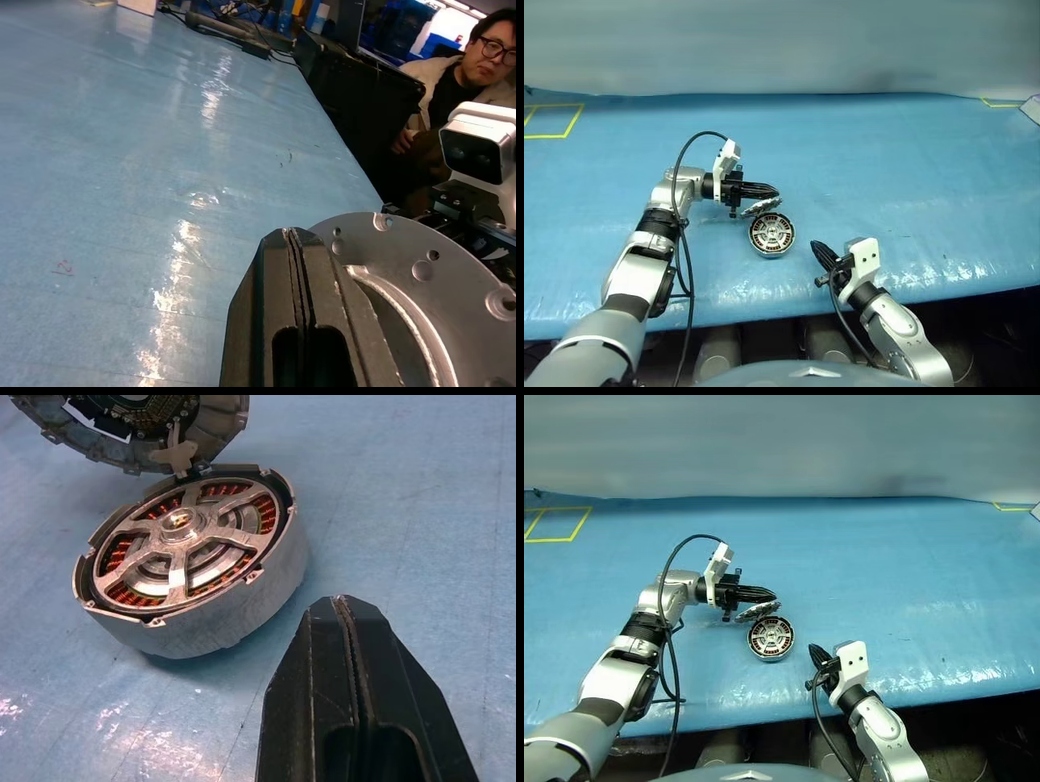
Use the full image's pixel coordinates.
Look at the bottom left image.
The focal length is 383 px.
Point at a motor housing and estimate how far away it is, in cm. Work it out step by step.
Location: (243, 609)
Edges: (80, 603), (303, 529)
Span in pixels = √((303 - 80)² + (603 - 529)²) = 235 px
True span ≈ 8.8 cm
Depth = focal length · true span / span in pixels = 383 · 8.8 / 235 = 14.3 cm
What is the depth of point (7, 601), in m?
0.21
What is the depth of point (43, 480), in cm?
31.3
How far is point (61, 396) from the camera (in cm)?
16.4
